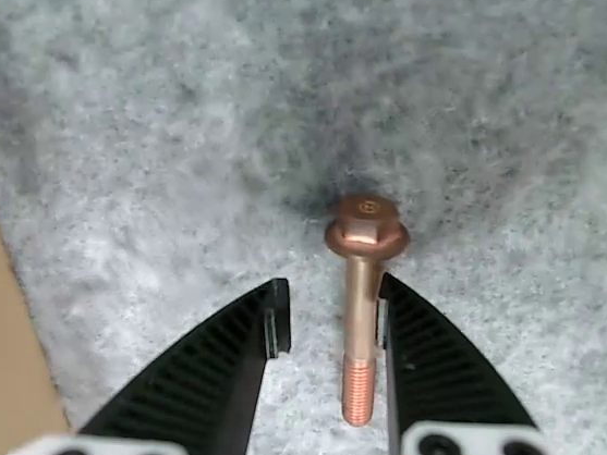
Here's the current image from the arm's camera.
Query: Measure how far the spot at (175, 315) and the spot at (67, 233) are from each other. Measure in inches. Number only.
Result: 1.5
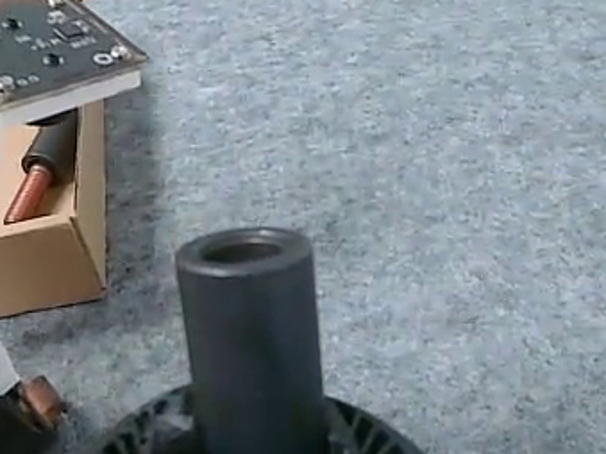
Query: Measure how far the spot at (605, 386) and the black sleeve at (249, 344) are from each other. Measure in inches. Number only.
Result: 6.2
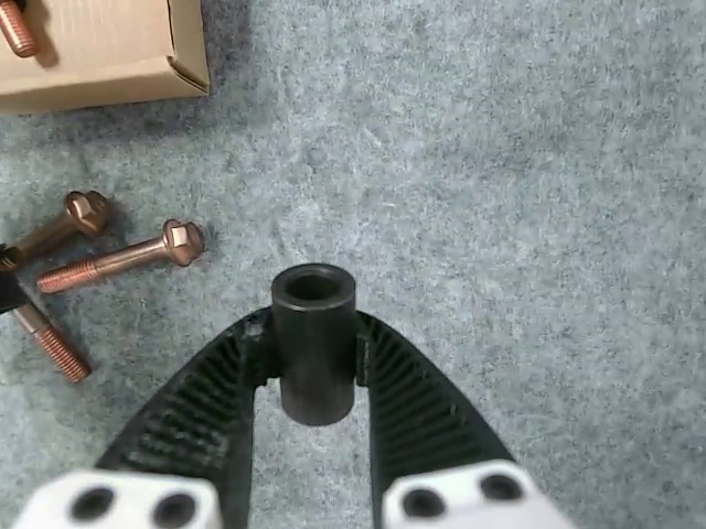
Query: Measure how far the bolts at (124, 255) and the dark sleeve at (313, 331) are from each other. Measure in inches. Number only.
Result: 4.9
